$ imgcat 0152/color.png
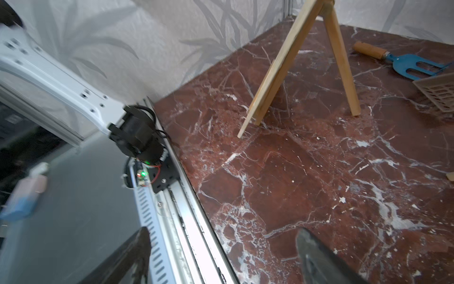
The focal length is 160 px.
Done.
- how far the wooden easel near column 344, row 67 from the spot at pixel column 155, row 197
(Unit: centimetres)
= 47
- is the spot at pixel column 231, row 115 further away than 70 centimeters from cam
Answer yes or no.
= no
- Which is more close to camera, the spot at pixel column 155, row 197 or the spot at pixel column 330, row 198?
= spot at pixel column 330, row 198
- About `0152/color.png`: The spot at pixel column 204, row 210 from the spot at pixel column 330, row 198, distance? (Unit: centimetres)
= 24
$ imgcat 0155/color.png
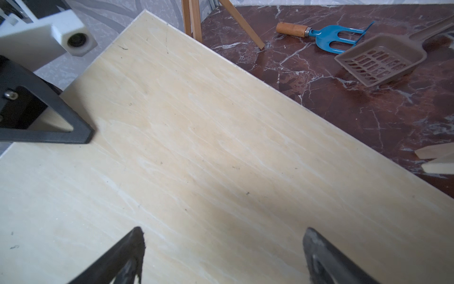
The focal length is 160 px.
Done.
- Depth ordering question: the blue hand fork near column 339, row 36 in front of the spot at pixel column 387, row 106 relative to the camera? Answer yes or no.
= no
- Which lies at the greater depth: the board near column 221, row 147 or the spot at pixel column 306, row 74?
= spot at pixel column 306, row 74
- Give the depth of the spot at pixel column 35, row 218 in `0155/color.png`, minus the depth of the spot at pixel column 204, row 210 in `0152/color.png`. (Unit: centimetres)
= -20
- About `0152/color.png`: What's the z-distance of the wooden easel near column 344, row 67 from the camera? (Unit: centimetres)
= 30
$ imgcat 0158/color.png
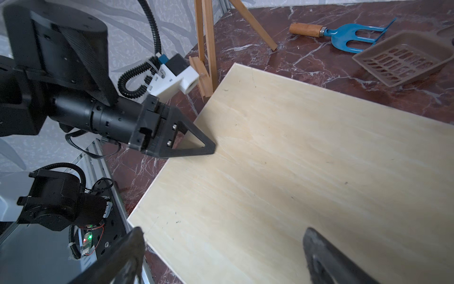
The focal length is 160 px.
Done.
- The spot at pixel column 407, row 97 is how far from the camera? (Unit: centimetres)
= 25
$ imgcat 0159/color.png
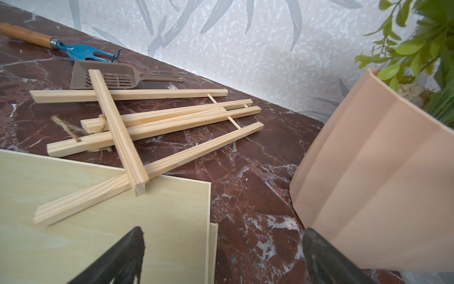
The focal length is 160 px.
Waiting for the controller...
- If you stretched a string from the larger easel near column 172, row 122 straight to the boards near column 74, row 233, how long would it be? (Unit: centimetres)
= 17
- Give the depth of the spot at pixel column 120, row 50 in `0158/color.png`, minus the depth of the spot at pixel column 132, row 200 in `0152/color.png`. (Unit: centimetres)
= 14
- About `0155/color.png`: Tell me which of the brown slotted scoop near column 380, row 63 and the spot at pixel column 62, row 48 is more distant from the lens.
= brown slotted scoop near column 380, row 63
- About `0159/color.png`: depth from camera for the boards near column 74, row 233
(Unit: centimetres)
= 15
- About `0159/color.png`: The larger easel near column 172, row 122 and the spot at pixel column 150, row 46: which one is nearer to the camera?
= larger easel near column 172, row 122
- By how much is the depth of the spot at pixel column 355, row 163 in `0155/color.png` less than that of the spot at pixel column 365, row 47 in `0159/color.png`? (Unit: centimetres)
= 24
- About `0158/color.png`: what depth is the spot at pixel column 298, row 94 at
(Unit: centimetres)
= 25
